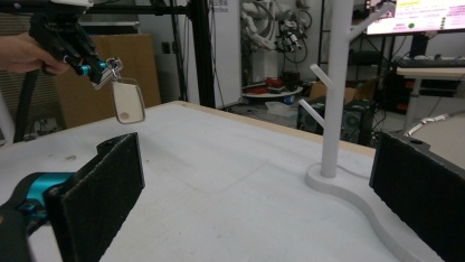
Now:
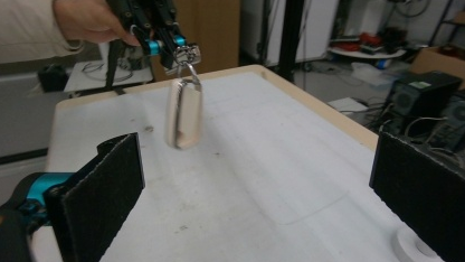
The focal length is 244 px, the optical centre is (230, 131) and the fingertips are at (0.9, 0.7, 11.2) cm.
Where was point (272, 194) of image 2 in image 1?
[203, 175]
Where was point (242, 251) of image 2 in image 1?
[181, 219]
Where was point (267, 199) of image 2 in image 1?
[200, 180]
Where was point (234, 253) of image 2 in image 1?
[174, 222]
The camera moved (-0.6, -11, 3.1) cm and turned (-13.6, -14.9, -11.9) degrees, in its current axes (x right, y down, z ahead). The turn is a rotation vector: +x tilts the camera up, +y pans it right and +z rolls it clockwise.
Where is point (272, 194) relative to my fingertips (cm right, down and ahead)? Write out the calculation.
Same point in image 1: (203, 175)
Lens distortion: small
Without the rotation = (203, 175) rotated by (13.6, 14.9, 11.9) degrees = (264, 117)
Disparity in y = 117 - 194 = -77 px
Pixels from centre = 117 - 131 = -14 px
Depth = (focal length · move down - pixels from centre · move ahead) / disparity = (244 · (-11) - (-14) · 3.1) / (-77) = (-2684 - (-43.4)) / (-77) = -2640.6 / (-77) = 34.3 cm
Right of the camera = (x - centre x) · depth / focal length = (272 - 230) · 34.3 / 244 = 5.9 cm
Down from the camera = (y - centre y) · depth / focal length = (194 - 131) · 34.3 / 244 = 8.9 cm
Offset = (right, down, depth) - fingertips = (5.9, 8.9, 34.3) - (0.9, 0.7, 11.2) = (5.0, 8.2, 23.1) cm
Is that point where the fingertips would close? no
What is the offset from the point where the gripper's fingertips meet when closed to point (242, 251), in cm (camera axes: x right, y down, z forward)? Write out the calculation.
Same point in image 1: (181, 219)
Lens distortion: small
Without the rotation = (181, 219) rotated by (13.6, 14.9, 11.9) degrees = (236, 152)
Disparity in y = 152 - 251 = -99 px
Pixels from centre = 152 - 131 = 21 px
Depth = (focal length · move down - pixels from centre · move ahead) / disparity = (244 · (-11) - 21 · 3.1) / (-99) = (-2684 - 65.1) / (-99) = -2749.1 / (-99) = 27.8 cm
Right of the camera = (x - centre x) · depth / focal length = (242 - 230) · 27.8 / 244 = 1.4 cm
Down from the camera = (y - centre y) · depth / focal length = (251 - 131) · 27.8 / 244 = 13.7 cm
Offset = (right, down, depth) - fingertips = (1.4, 13.7, 27.8) - (0.9, 0.7, 11.2) = (0.5, 13.0, 16.6) cm
Is that point where the fingertips would close? no
